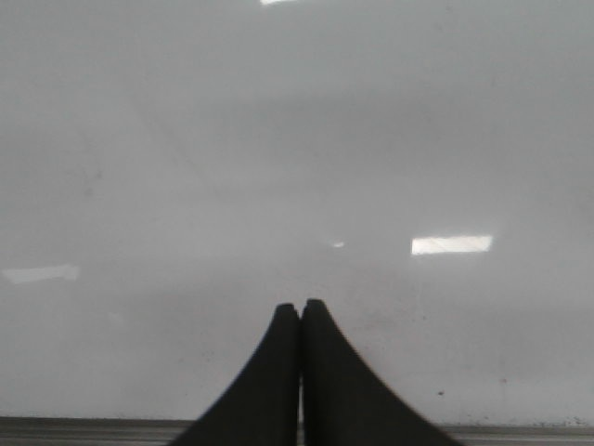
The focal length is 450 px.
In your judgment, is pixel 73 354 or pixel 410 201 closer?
pixel 410 201

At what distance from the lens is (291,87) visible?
0.191 m

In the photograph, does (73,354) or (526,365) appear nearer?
(526,365)

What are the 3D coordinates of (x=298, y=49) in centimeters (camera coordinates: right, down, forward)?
(-0.1, -6.8, 19.0)

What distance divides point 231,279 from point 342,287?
0.048 metres

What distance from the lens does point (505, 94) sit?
18.1 centimetres

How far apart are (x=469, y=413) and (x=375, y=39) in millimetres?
154

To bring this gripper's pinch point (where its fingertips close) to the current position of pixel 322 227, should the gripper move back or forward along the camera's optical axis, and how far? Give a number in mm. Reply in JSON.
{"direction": "forward", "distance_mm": 74}

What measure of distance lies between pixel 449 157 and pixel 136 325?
15.4 cm

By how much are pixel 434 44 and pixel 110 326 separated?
18.5cm

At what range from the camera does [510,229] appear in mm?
183

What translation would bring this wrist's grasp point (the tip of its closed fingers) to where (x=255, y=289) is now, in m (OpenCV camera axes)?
(-0.020, 0.001, 0.080)

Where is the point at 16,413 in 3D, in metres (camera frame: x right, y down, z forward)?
(-0.130, 0.091, 0.208)

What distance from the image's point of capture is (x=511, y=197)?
18.2 cm

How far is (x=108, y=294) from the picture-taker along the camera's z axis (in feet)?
0.676

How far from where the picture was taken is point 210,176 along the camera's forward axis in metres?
0.197

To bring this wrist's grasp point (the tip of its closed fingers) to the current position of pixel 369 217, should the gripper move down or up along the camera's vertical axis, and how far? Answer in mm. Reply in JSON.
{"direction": "up", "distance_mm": 30}

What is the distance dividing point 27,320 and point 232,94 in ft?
0.461

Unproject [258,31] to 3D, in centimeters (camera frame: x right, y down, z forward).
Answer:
(-1.8, -7.6, 19.2)

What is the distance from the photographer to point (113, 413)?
0.203 m

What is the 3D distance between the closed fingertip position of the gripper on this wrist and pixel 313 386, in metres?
0.035

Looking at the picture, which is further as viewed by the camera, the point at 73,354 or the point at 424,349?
the point at 73,354

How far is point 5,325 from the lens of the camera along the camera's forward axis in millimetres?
213

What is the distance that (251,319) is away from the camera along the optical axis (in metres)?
0.199

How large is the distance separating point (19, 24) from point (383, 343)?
0.213 meters
